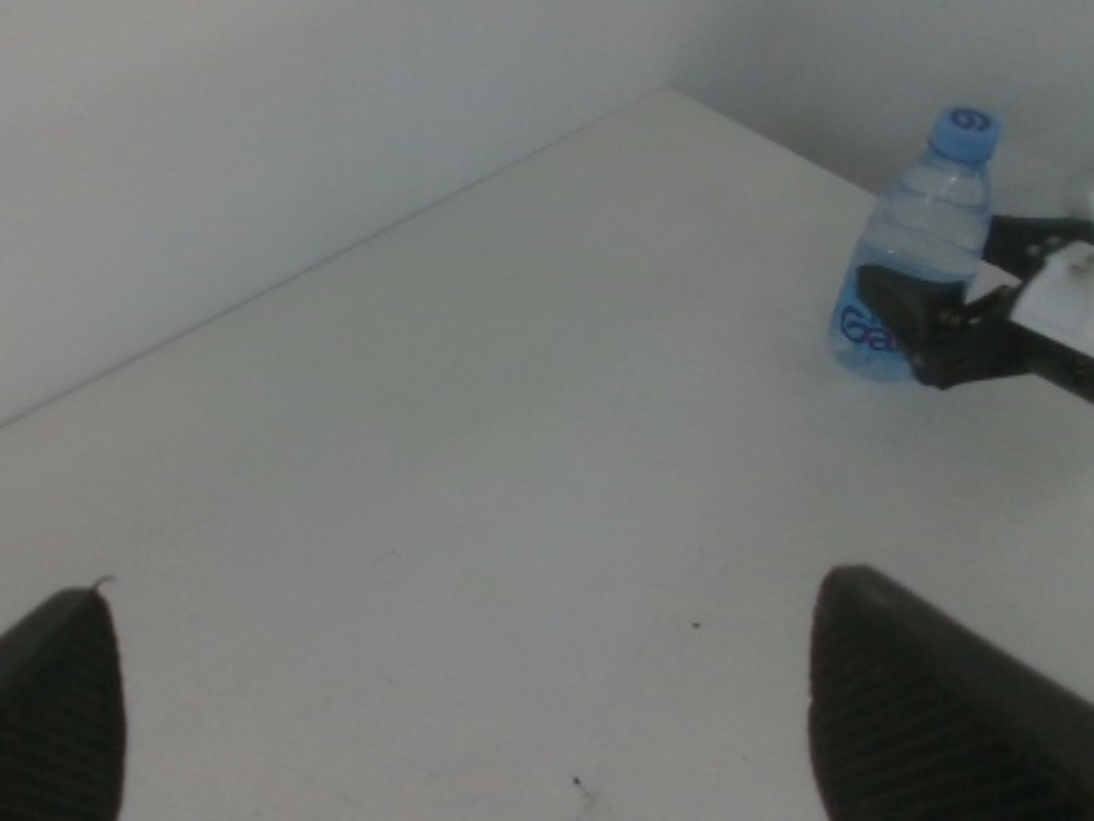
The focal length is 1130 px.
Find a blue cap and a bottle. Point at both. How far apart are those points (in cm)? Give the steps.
Blue cap: pixel (965, 133), depth ≈ 55.7 cm
Bottle: pixel (925, 231), depth ≈ 59.1 cm
Offset across the image ≈ 4.4 cm
Depth offset = 59.1 - 55.7 = 3.4 cm
Distance = √(offset across the image² + depth offset²) = √(4.4² + 3.4²) = 5.6 cm
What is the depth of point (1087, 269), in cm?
51.0
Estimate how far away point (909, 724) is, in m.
0.10
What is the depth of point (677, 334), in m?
0.71
